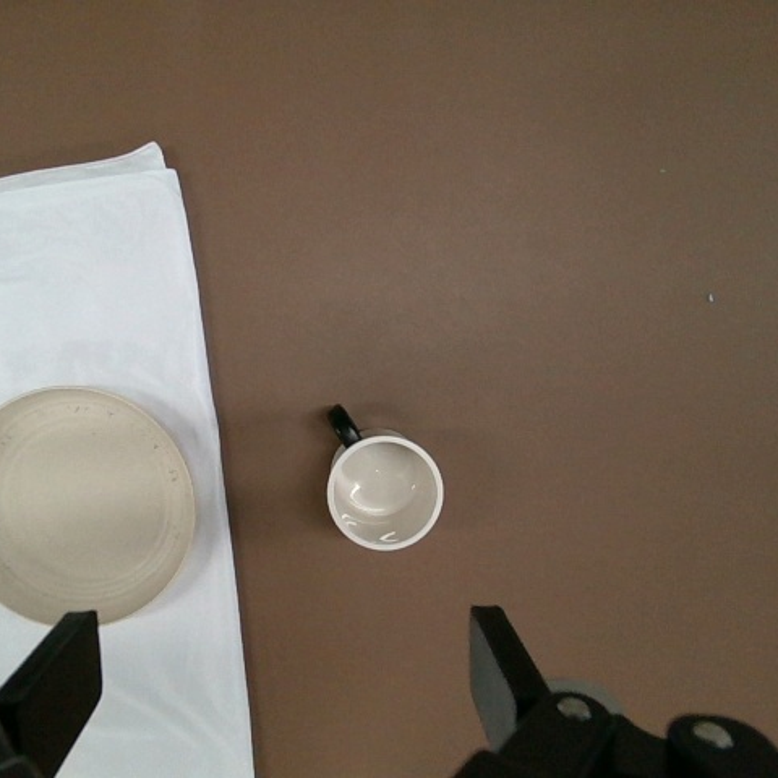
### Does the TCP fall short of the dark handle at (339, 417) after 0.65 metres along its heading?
no

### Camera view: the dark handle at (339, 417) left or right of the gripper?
Right, judging by the image.

